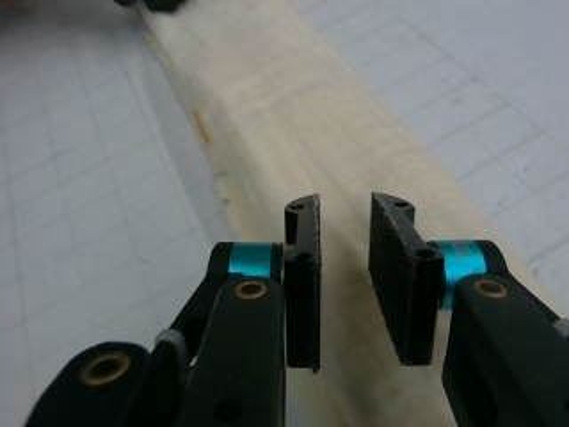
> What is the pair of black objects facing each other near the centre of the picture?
Your gripper's jaws
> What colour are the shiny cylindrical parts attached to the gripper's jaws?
They are a metallic turquoise blue.
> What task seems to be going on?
You seem to be holding your open gripper over a long, pale strip, perhaps getting ready to grasp it.
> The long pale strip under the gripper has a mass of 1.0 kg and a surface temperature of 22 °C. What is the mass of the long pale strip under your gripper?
The long pale strip has a mass of 1.0 kg.
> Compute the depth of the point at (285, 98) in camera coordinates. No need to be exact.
7 inches
